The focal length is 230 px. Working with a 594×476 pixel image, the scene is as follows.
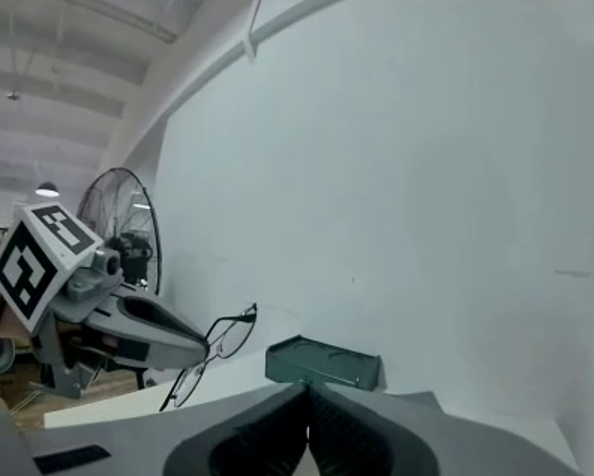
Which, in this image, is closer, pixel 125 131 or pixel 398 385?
pixel 398 385

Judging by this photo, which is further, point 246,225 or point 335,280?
point 246,225

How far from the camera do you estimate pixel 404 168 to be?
0.517 metres

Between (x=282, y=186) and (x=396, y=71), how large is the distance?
0.497 m

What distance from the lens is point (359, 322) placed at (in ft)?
1.737

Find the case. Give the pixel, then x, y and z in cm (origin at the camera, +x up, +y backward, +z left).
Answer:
[323, 365], at (-28.7, -46.0, -5.8)

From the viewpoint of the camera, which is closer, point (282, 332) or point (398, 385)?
point (398, 385)

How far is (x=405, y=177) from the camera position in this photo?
0.512 metres

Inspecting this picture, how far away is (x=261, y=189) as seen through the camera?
0.815m

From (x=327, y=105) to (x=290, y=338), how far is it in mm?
726

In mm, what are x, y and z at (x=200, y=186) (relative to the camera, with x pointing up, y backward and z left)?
(266, -1114, 492)

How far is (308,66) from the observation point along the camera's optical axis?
2.527 feet

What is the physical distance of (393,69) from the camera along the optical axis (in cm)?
56.3

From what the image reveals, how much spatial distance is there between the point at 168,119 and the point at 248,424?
86.25 inches

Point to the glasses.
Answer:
(237, 319)

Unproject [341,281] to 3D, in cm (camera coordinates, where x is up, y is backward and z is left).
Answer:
(-11.3, -57.7, -11.6)

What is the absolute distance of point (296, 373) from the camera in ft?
1.504

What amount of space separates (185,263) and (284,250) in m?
0.694

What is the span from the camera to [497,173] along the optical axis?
38.7 cm
